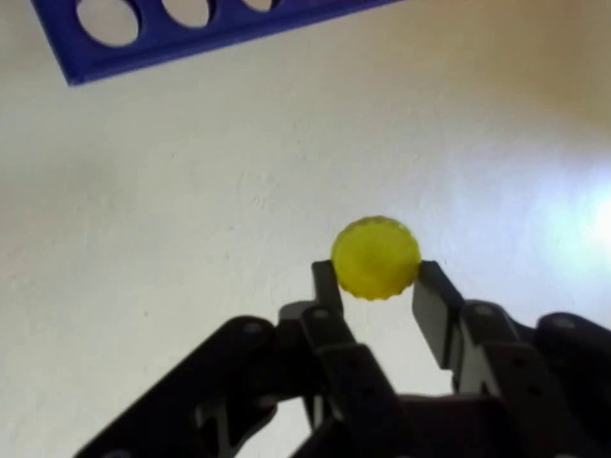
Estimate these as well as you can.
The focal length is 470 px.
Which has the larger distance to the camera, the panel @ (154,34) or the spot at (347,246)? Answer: the panel @ (154,34)
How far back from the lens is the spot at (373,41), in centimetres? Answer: about 50.4cm
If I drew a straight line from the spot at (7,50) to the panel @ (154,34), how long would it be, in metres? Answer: about 0.162m
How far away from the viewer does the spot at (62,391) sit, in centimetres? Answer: about 31.9cm
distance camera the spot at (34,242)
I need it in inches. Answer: about 12.0in
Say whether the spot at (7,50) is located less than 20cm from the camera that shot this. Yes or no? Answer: no
